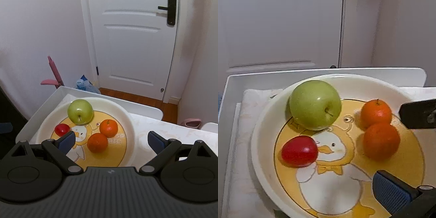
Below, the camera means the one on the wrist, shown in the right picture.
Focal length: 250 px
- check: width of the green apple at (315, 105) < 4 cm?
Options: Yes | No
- No
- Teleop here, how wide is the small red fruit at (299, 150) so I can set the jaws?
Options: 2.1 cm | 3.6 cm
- 3.6 cm
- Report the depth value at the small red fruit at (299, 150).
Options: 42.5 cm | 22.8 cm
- 22.8 cm
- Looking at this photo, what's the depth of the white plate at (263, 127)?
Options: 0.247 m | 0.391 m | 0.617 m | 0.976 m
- 0.247 m
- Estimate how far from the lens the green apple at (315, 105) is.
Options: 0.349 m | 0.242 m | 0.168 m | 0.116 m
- 0.242 m
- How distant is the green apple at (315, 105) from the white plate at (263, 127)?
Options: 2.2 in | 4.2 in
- 2.2 in
